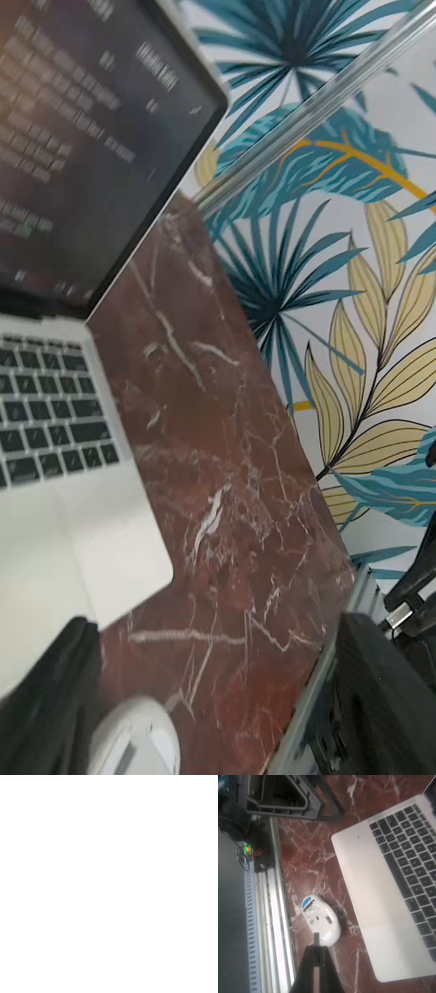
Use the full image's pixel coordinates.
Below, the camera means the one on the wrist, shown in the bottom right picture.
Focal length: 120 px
If I want the jaws centered on the receiver located at (316, 937) vertically in the wrist view, how far up or down do I go (inches)?

up: 0.1

The receiver located at (316, 937): how far in front of the fingers, along the direction the hand points (inches)? Leave out the unit.

0.4

